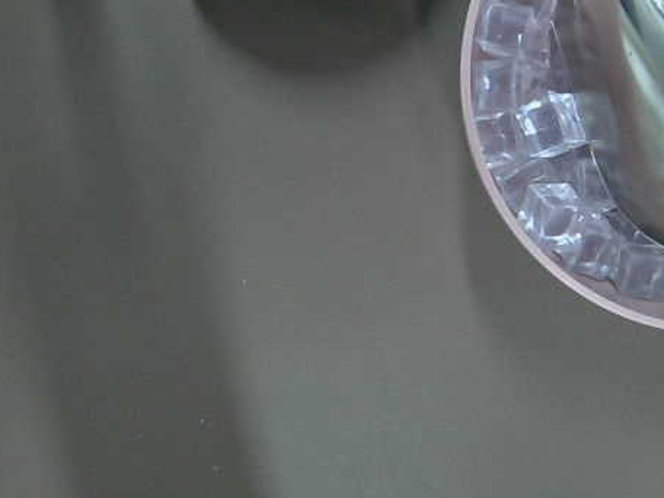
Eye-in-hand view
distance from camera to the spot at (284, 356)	35.3 cm
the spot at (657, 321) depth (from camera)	25.9 cm
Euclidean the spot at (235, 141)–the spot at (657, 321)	21.3 cm
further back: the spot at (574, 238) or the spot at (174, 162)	The spot at (174, 162)
